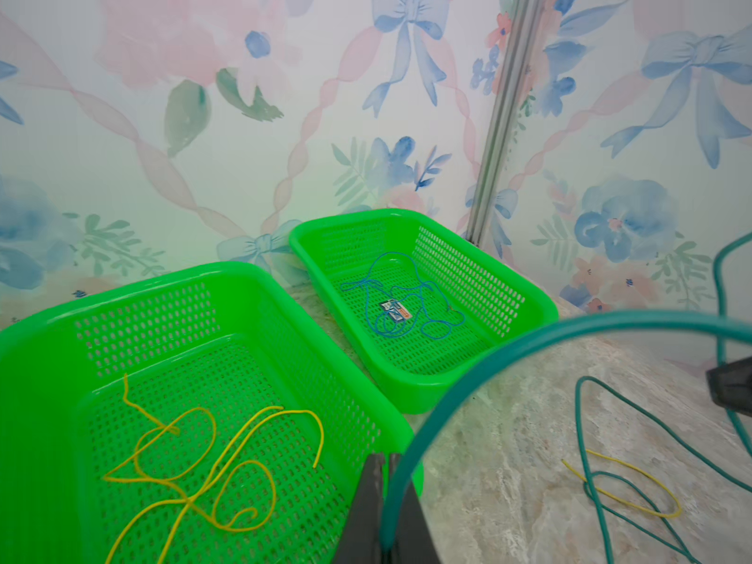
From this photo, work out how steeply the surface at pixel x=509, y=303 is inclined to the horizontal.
About 80°
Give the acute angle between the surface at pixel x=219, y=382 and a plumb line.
About 88°
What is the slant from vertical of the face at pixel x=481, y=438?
About 90°
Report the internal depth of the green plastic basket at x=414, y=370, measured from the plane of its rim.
About 9.4 cm
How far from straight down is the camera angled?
About 56°
